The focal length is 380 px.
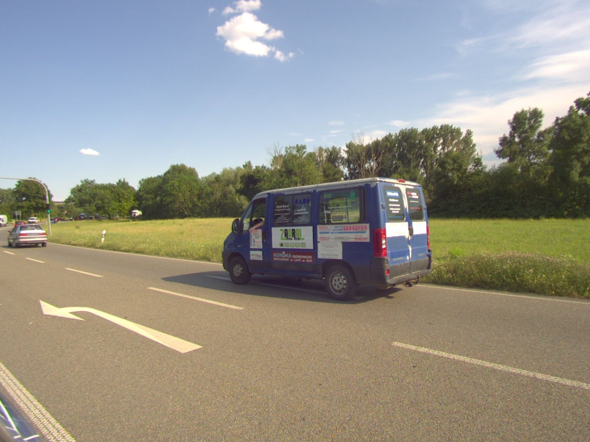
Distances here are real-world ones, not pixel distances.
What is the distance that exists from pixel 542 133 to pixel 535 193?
28.0ft

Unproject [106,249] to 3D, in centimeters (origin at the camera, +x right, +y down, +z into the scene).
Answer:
(-1056, 157, 2126)

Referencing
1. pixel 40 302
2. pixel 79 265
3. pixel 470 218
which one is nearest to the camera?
pixel 470 218

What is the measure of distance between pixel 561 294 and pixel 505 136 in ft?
143

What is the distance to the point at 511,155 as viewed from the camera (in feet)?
132

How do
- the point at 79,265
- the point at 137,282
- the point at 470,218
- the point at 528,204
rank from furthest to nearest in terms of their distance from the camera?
1. the point at 528,204
2. the point at 79,265
3. the point at 137,282
4. the point at 470,218

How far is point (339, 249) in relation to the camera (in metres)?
6.57

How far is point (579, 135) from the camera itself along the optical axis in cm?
3357

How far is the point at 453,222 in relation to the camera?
5298 mm

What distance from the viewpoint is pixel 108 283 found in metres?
9.21

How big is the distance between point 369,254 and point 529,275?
3.49m

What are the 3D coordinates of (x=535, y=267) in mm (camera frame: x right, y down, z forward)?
(4674, 874, 7245)

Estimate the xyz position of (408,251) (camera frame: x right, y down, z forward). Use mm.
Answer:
(1724, 457, 5692)

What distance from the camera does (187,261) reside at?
548 inches

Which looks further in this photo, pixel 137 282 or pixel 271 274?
pixel 137 282

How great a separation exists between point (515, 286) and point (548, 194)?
1352 inches

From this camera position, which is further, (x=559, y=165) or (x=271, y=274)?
(x=559, y=165)

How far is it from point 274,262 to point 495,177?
36611mm

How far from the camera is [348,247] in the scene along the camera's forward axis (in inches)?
254

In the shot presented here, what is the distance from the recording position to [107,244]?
21.8 m

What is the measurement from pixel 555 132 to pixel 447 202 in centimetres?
3926

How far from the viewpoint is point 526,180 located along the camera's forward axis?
120ft
